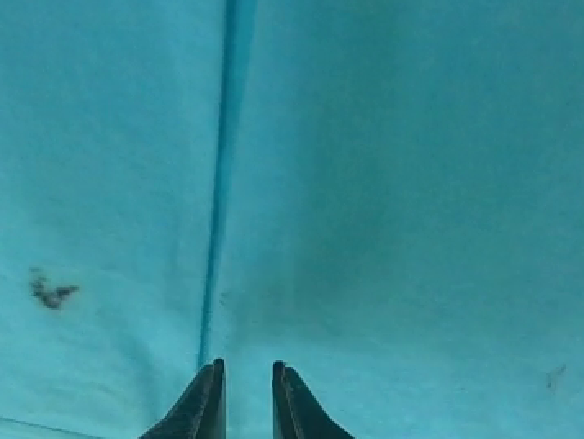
Checking: how far is the spot at pixel 329,233 from my camera right now?
A: 0.068 m B: 0.146 m
=> B
Checking: how far is the spot at pixel 252,167 from my camera right now?
A: 0.014 m B: 0.030 m C: 0.139 m D: 0.065 m
=> C
Checking: how far is the spot at pixel 13,318 from my camera right now?
A: 0.232 m B: 0.164 m
=> B
Checking: how far is the spot at pixel 453,207 from my camera right now?
A: 0.073 m B: 0.539 m C: 0.142 m D: 0.276 m
=> C
Checking: how far is the spot at pixel 143,246 from my camera right now?
A: 0.073 m B: 0.151 m C: 0.035 m
=> B
Checking: how far is the spot at pixel 521,254 from my camera right now?
A: 0.093 m B: 0.146 m C: 0.037 m D: 0.059 m
=> B
Work out how far the spot at pixel 130,172 is from the camera's viewpoint.
A: 0.066 m B: 0.142 m
=> B
How much distance lies between the spot at pixel 453,207 and the spot at pixel 130,172, point to point?
A: 0.269 m B: 0.138 m C: 0.071 m D: 0.522 m
=> C
